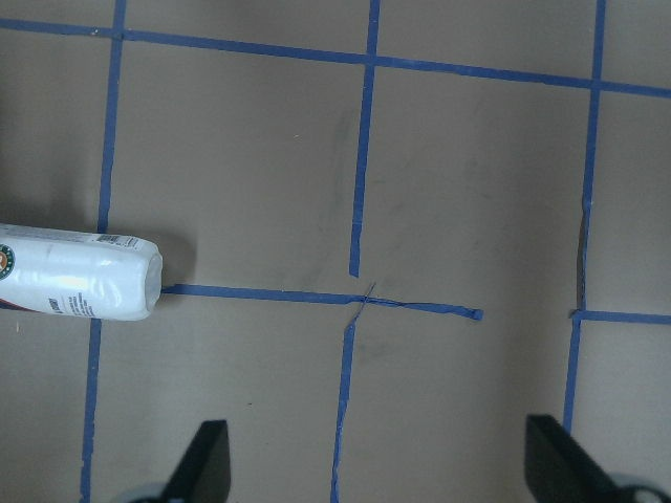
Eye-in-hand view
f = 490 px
Q: Say whether the round logo is less than 160 mm from the pincer tips.
A: No
